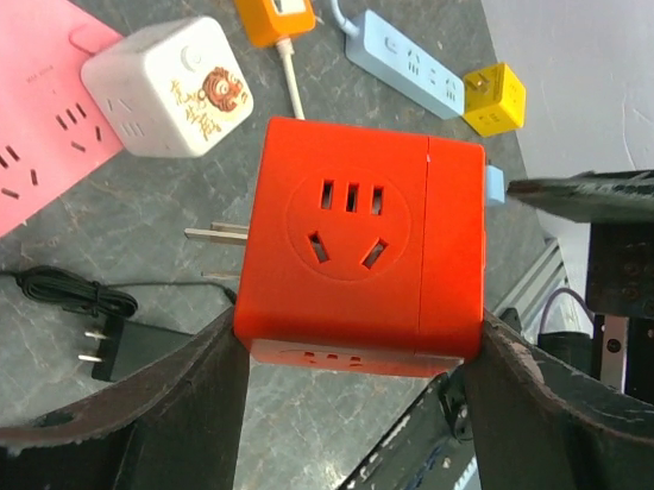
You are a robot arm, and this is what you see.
1. An arm moving in from the image's left side grabs the first object it reaches horizontally. Which is it, the white charger or the pink triangular power strip?
the pink triangular power strip
2. Suppose a half-photo thumbnail must include the pink triangular power strip. Which half, right or left, should it show?
left
3. Which side of centre would the white charger appear on in a copy of this photo wrongly mirrored left-to-right once, right or left?
right
